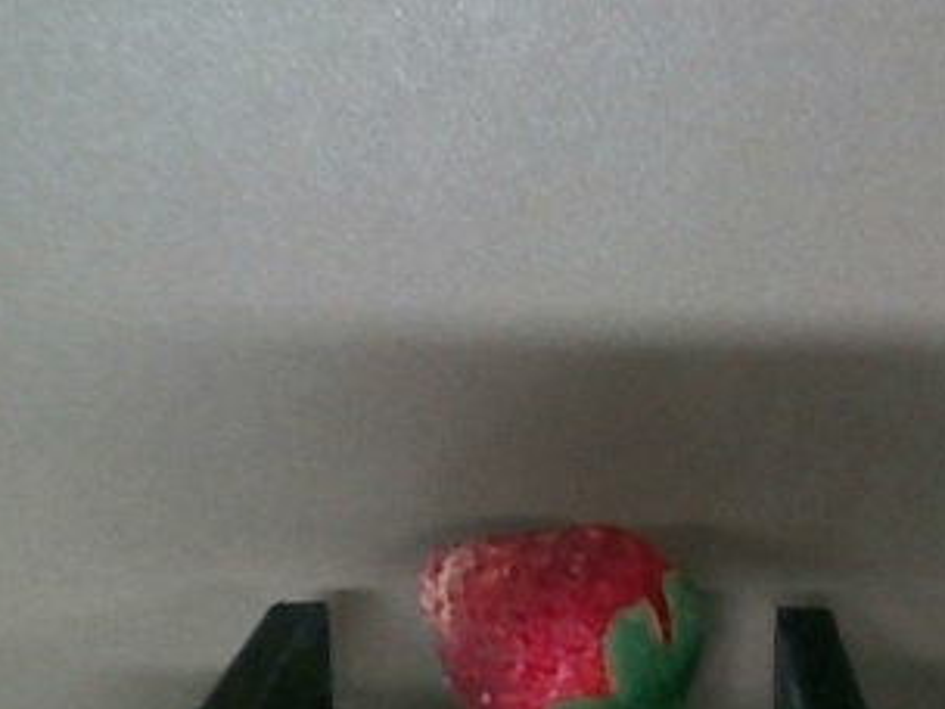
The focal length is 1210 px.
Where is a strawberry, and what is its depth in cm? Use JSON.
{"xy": [570, 629], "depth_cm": 14.1}
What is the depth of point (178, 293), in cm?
15.8
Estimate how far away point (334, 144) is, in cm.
15.7
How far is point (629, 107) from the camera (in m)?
0.16
